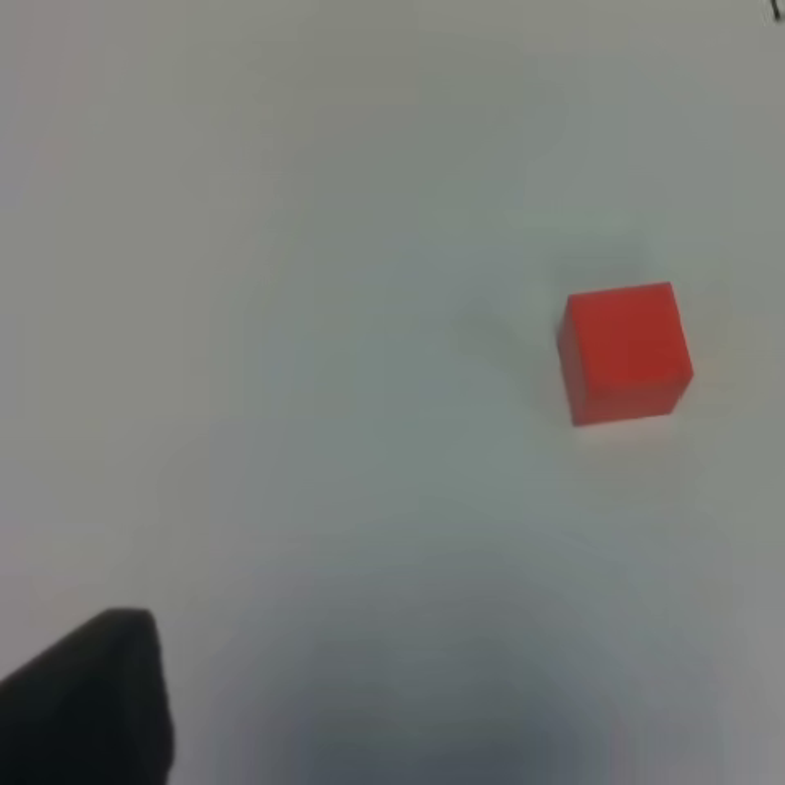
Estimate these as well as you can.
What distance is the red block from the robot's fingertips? 0.242 m.
